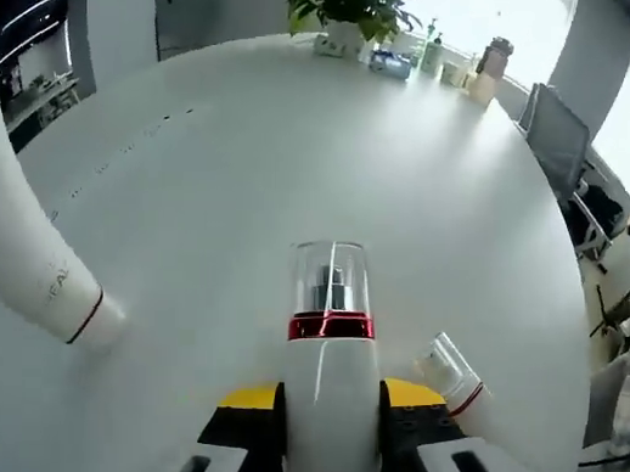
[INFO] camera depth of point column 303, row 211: 19.2 cm
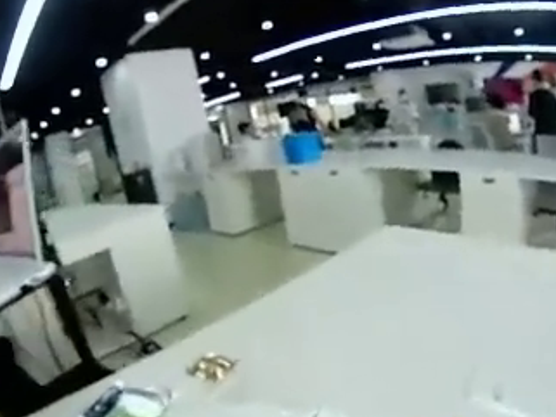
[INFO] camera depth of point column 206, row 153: 387.5 cm
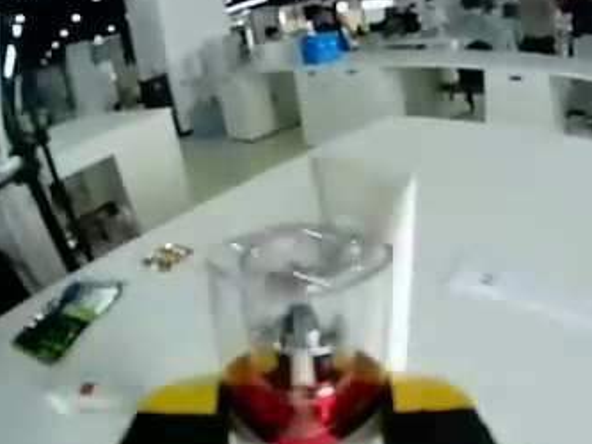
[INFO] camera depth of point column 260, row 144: 356.5 cm
